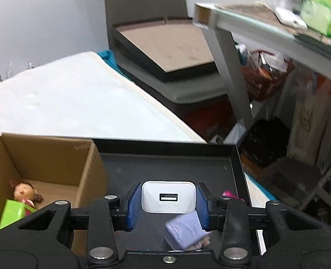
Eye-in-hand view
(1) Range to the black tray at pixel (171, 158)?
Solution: Approximately 36.9 cm.
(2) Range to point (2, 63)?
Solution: Approximately 120.5 cm.
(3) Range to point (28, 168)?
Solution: Approximately 28.8 cm.
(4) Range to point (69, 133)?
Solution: Approximately 41.4 cm.
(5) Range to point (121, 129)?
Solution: Approximately 42.6 cm.
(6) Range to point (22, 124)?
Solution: Approximately 42.9 cm.
